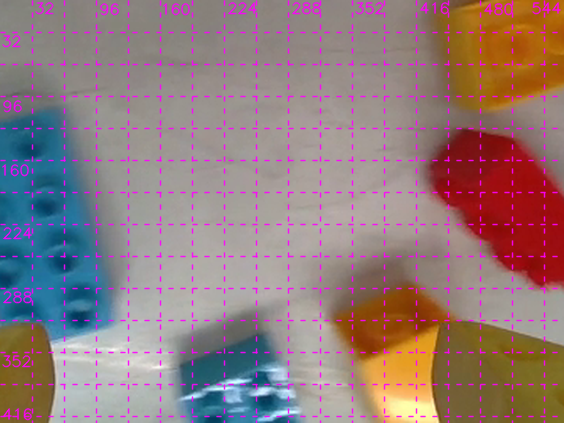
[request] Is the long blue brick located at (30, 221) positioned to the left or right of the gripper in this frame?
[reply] Left
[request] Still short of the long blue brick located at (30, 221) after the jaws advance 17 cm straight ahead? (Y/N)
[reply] N
